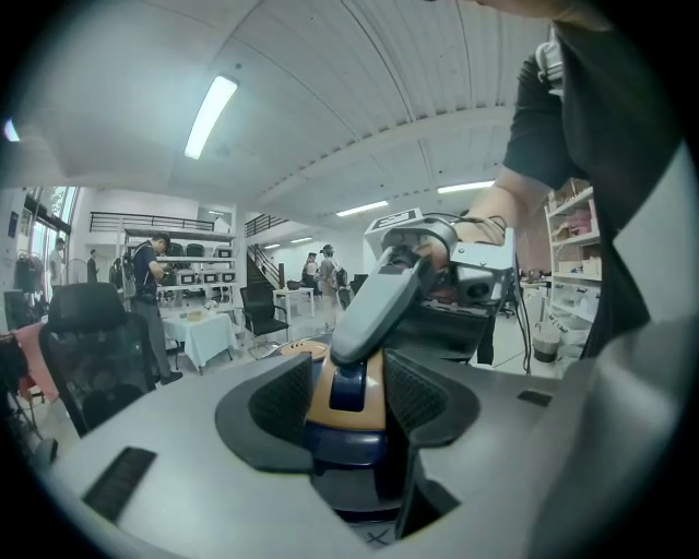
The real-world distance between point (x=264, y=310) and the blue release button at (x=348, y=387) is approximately two hundred fifty-nine centimetres.
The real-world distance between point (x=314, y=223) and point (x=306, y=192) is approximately one hundred fifty-five centimetres.
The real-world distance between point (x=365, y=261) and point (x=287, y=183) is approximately three hundred fifteen centimetres.
